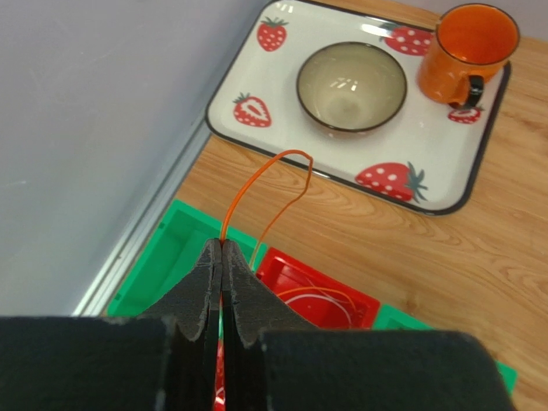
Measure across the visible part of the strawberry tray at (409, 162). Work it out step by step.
Actual span ≈ 35.5 cm
Edges: (239, 50), (485, 145)
Span in pixels = √((485 − 239)² + (145 − 50)²) = 264 px
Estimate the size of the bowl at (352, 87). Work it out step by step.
Actual span ≈ 12.9 cm
Edges: (296, 87), (407, 87)
Span in pixels = 407 − 296 = 111 px
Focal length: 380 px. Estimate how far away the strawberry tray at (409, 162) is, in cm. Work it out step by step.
Depth = focal length × actual span ÷ span in pixels = 380 × 35.5 ÷ 264 = 51.1 cm
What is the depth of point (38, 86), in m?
0.331
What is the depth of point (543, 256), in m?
0.420
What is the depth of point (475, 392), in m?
0.029
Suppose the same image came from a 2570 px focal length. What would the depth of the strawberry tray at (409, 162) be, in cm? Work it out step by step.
Depth = focal length × actual span ÷ span in pixels = 2570 × 35.5 ÷ 264 = 345.6 cm
